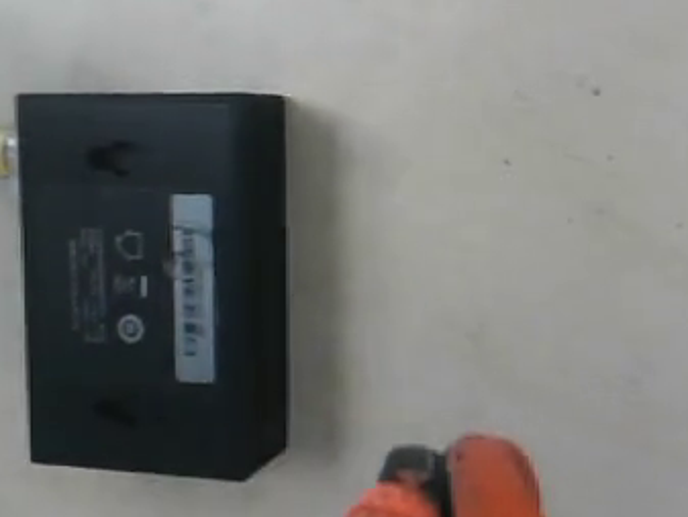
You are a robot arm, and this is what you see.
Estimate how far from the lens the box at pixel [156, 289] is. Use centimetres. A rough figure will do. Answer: about 22 centimetres
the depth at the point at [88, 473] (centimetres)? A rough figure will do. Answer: about 27 centimetres
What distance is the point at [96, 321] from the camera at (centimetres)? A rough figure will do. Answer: about 23 centimetres
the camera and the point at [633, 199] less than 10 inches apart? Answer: yep
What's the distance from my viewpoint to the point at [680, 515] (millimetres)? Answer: about 213 millimetres
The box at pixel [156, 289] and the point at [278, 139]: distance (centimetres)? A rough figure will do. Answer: about 4 centimetres
